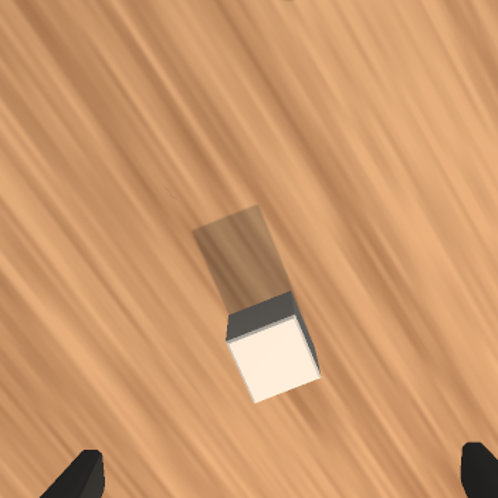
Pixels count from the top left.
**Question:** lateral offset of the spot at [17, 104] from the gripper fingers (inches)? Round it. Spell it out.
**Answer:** Left by three inches.

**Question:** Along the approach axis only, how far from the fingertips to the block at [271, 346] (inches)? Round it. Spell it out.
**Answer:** Two inches.

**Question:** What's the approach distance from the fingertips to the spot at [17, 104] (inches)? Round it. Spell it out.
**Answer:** Three inches.

